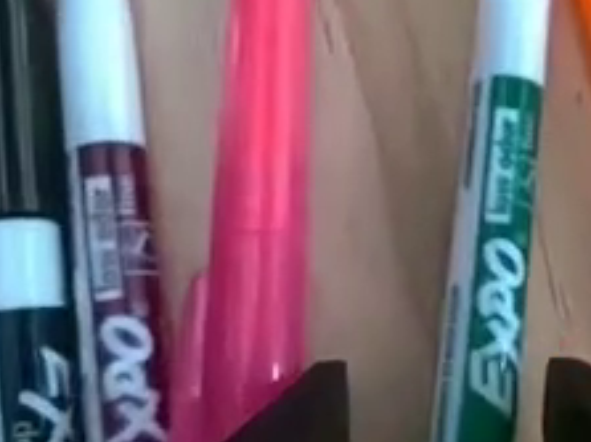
[request] Estimate the distance from the camera to the spot at pixel column 308, row 109.
1: 25.6 centimeters 2: 53.3 centimeters 3: 12.3 centimeters 4: 111.2 centimeters
[reply] 3
[request] The spot at pixel column 406, row 99: more than 7 centimeters from the lens or not?
1: Yes 2: No
[reply] 1
[request] What depth does the camera see the spot at pixel column 250, row 160 at?
1: 5.8 centimeters 2: 22.8 centimeters 3: 11.5 centimeters
[reply] 3
